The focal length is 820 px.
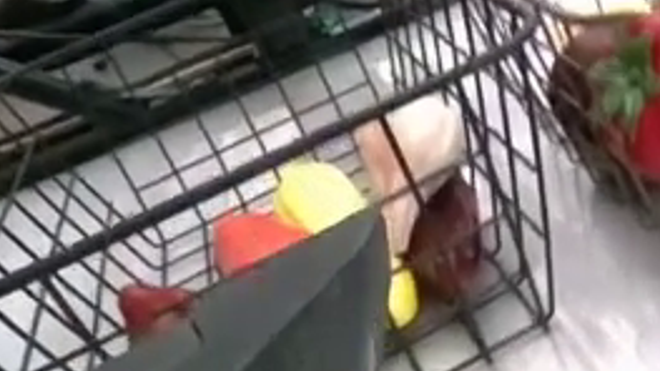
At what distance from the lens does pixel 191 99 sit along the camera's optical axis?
73.8 centimetres

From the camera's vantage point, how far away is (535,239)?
0.37m

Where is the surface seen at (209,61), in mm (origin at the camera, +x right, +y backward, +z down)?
(-105, -779, -115)

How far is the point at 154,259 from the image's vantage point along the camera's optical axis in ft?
1.76

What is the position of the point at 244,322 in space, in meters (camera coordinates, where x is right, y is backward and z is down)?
(-0.007, -0.080, 0.012)

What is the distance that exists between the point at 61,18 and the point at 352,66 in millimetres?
396

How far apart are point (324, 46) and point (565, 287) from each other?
0.43 m

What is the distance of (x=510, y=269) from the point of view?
1.178 ft

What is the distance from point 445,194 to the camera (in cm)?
35.3

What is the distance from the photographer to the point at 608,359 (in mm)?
293

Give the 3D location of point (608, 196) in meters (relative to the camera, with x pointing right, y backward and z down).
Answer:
(0.133, -0.377, 0.006)

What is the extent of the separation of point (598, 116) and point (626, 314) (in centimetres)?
7.9

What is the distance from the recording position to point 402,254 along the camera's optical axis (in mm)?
345

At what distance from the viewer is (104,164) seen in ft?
2.38

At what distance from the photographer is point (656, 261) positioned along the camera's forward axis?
325 millimetres
